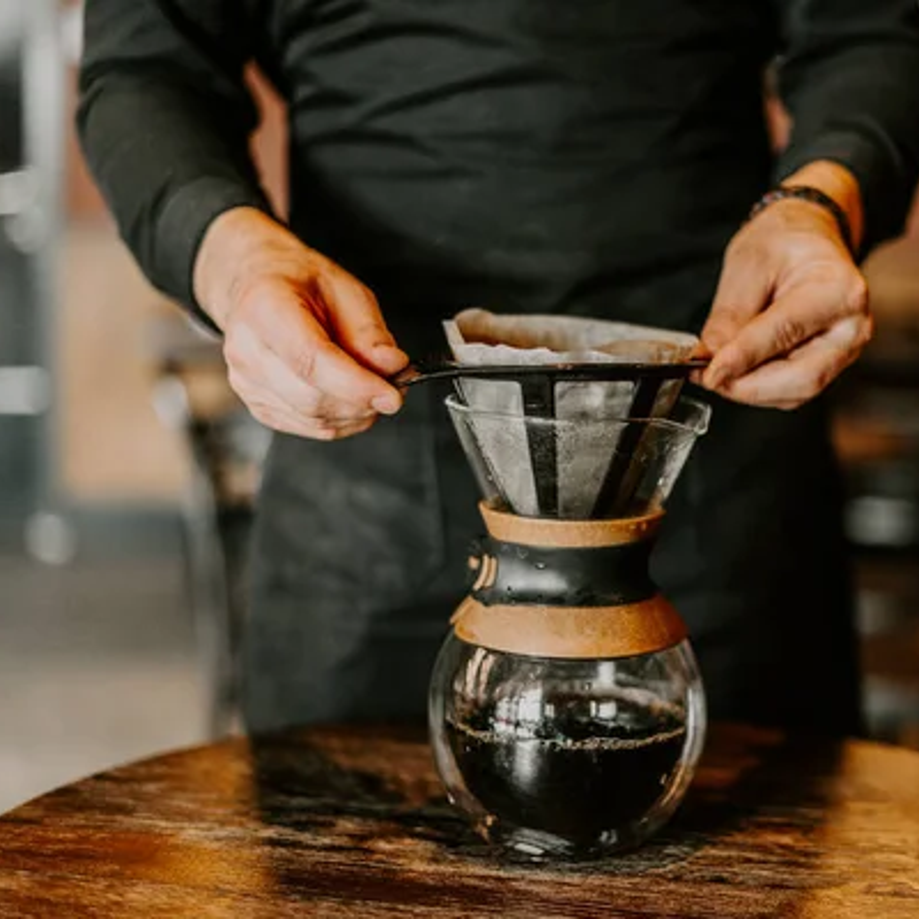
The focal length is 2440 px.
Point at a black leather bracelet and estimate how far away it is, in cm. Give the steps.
Location: (807, 198)
Endpoints: (766, 194), (851, 226)
Size in pixels = sqrt((851 - 766)^2 + (226 - 194)^2) = 91 px
Physical size ≈ 4.7 cm
Depth = focal length * physical size / size in pixels = 2440 * 4.7 / 91 = 126.0 cm
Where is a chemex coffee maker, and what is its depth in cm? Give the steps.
Location: (568, 587)
Endpoints: (564, 853), (573, 320)
Size in pixels = sqrt((573 - 564)^2 + (853 - 320)^2) = 533 px
Physical size ≈ 23.2 cm
Depth = focal length * physical size / size in pixels = 2440 * 23.2 / 533 = 106.2 cm
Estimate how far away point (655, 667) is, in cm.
107.8
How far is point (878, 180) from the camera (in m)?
1.32
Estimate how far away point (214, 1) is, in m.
1.35
